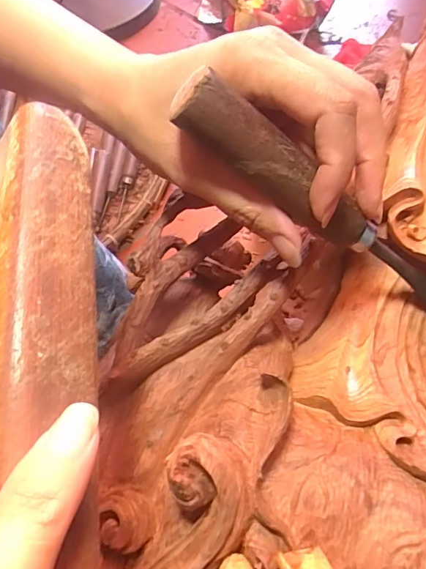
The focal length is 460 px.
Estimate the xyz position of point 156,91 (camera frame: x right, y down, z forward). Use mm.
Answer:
(-24, -81, 190)

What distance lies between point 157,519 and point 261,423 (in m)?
0.06

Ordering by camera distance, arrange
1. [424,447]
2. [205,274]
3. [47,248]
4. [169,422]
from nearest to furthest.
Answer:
[47,248] → [424,447] → [169,422] → [205,274]

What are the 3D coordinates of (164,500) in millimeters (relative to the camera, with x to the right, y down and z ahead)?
(-21, 94, 208)

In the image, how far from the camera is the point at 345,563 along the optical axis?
169 millimetres

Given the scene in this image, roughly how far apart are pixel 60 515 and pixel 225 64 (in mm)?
156

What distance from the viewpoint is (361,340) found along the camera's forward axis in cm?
23.2

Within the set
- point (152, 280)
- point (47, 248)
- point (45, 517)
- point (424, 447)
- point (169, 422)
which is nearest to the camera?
point (45, 517)

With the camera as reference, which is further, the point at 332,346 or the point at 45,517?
the point at 332,346

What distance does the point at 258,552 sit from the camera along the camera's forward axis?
0.564 feet

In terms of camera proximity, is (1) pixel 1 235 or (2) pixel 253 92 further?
(2) pixel 253 92

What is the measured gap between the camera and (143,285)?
238 mm

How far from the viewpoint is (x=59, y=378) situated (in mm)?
121

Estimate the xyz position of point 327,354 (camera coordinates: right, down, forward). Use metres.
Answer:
(0.059, 0.036, 0.236)

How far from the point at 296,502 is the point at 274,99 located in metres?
0.15

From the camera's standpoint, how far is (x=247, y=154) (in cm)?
17.2

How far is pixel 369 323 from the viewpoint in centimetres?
23.7

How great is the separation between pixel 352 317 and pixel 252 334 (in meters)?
0.06

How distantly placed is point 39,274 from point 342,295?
17.8 cm

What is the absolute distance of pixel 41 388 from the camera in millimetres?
118

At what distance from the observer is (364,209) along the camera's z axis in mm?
194

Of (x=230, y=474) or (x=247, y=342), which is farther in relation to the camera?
(x=247, y=342)

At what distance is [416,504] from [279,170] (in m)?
0.14
